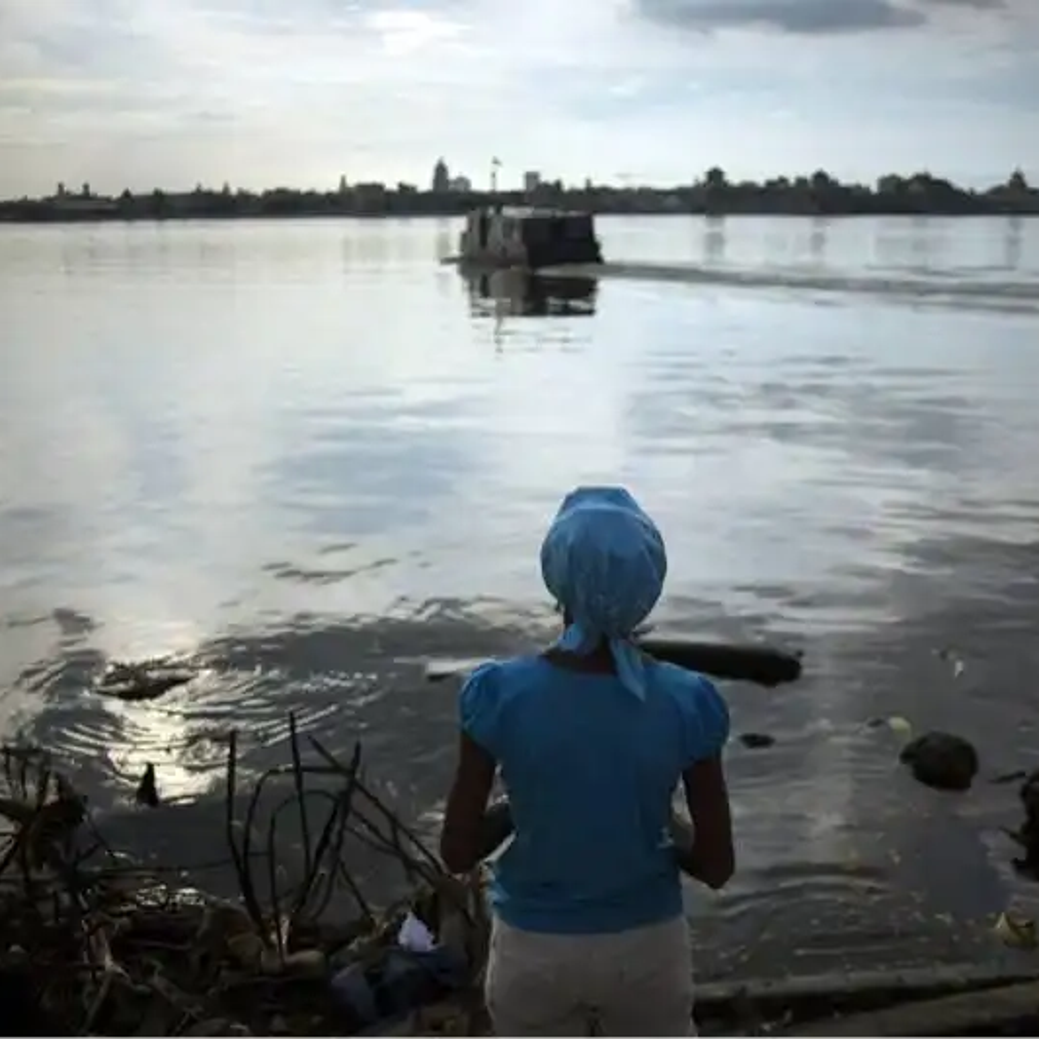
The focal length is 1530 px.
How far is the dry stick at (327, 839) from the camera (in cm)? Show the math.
Edge pixels: (317, 740), (300, 921)
Physical size ≈ 37.4 cm
Size in the image = √((317 - 300)² + (921 - 740)²) = 182 px
Distance from the camera = focal length × physical size / size in the image = 1530 × 37.4 / 182 = 314.4 cm
